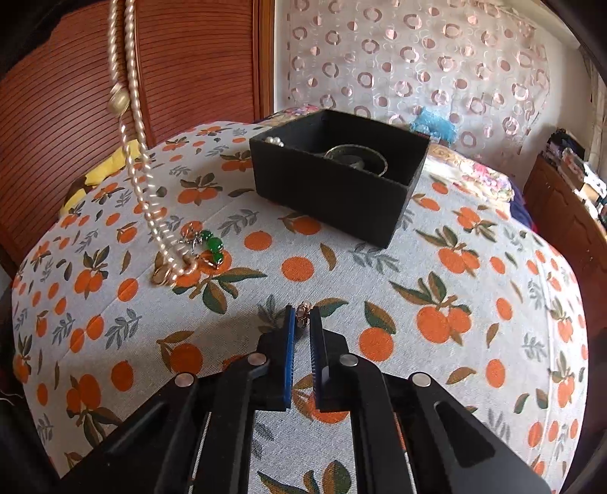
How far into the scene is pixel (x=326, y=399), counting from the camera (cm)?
Approx. 6.8 cm.
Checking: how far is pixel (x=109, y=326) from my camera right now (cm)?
Approx. 12.0 cm.
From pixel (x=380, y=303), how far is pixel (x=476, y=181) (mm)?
Approx. 1169 mm.
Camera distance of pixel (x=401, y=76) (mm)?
Approx. 1328 mm.
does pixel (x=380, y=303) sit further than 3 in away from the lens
Yes.
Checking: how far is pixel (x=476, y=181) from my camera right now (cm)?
Approx. 87.7 cm.
